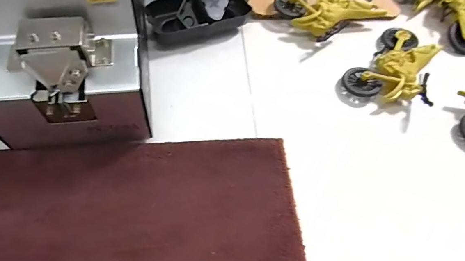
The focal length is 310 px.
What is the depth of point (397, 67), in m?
0.319
